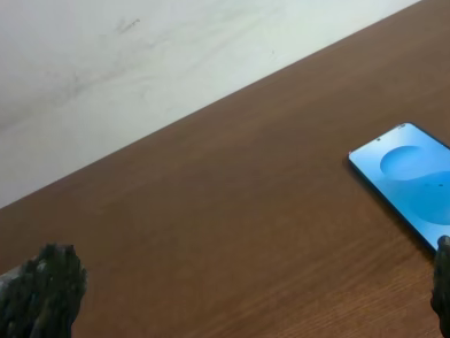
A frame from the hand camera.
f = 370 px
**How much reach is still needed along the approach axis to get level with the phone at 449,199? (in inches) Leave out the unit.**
6.4

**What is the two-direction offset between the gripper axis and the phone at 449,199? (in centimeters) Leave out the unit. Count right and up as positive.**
+14.6, -9.9

